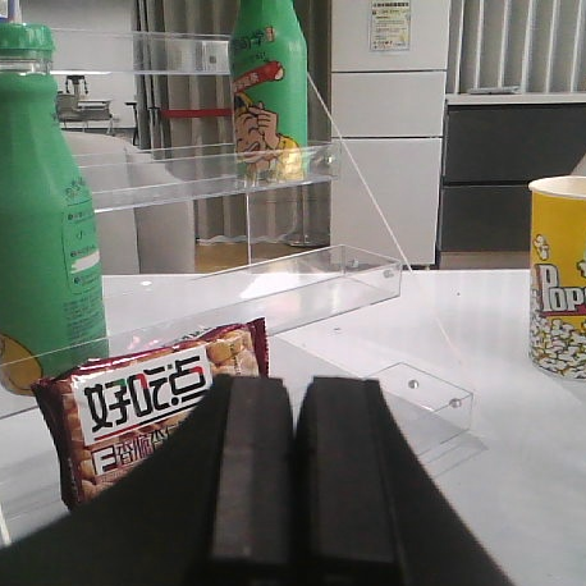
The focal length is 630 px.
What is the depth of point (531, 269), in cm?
59.3
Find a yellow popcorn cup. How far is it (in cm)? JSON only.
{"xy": [573, 306], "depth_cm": 55.4}
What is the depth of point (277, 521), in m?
0.076
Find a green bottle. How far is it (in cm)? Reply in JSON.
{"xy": [31, 201], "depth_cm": 34.6}
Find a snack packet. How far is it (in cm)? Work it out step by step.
Location: (113, 408)
Edges: (55, 444), (266, 361)
Size in pixels = √((266 - 55)² + (444 - 361)²) = 227 px
Real size ≈ 14.1 cm
Depth = focal length × real size / size in pixels = 630 × 14.1 / 227 = 39.1 cm
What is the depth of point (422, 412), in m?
0.526
